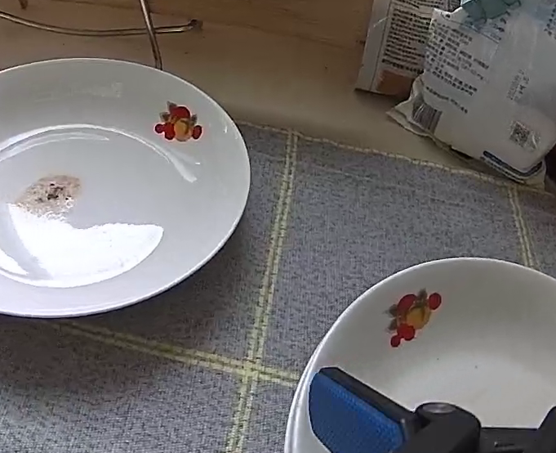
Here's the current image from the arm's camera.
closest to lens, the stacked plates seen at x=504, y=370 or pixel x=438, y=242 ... stacked plates seen at x=504, y=370
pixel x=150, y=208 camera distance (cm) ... 29.9
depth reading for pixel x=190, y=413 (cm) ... 23.8
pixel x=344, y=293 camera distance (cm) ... 29.2
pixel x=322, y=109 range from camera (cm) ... 38.9
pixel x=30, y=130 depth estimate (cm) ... 32.0
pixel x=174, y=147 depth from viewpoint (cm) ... 32.6
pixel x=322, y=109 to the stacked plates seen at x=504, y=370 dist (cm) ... 19.9
